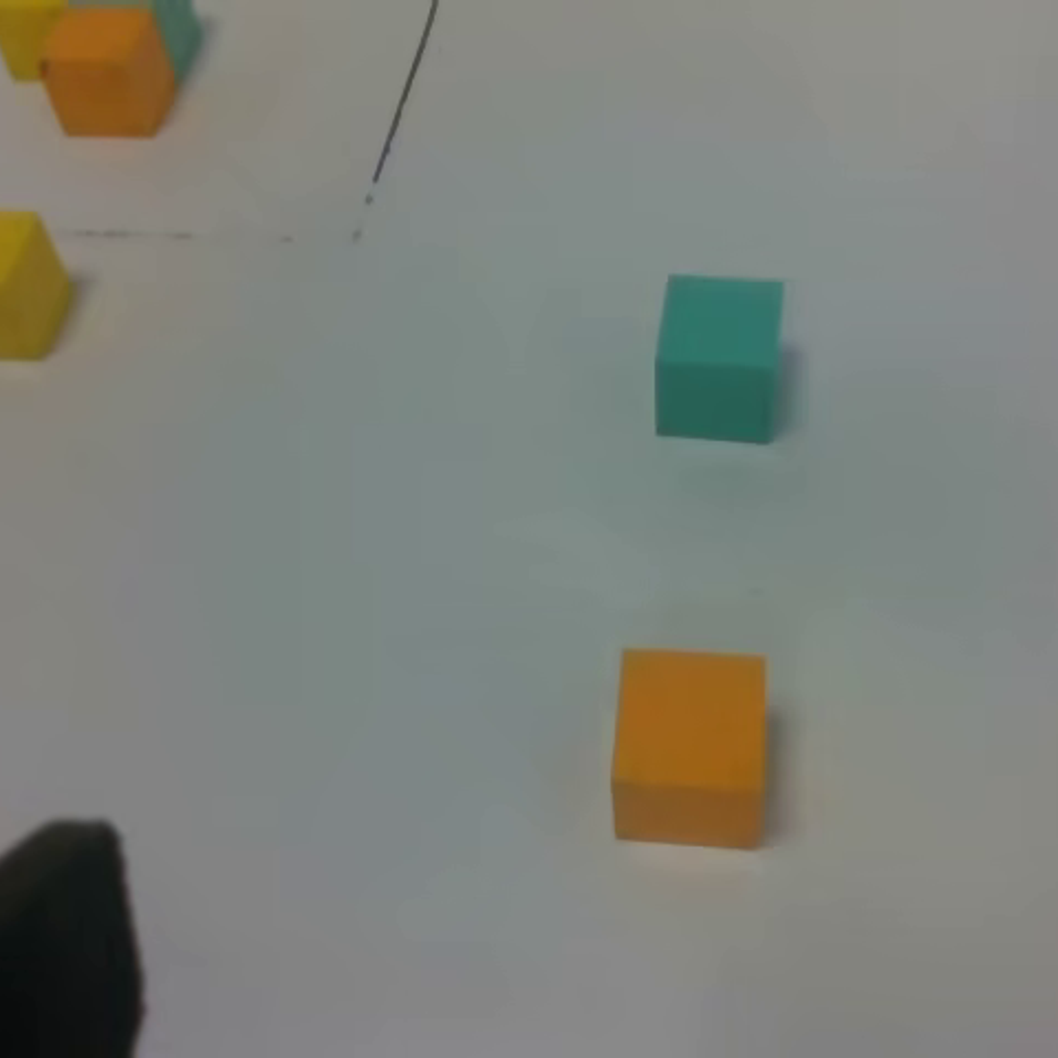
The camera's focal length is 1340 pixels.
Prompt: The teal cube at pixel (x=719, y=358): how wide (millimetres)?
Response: Somewhere near 40 mm.

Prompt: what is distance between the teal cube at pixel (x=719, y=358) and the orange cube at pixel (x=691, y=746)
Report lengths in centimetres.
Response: Best guess: 14.3 cm.

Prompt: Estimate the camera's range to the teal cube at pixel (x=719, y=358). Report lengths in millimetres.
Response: Maybe 441 mm.

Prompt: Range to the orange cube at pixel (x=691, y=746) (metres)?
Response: It's about 0.356 m away.

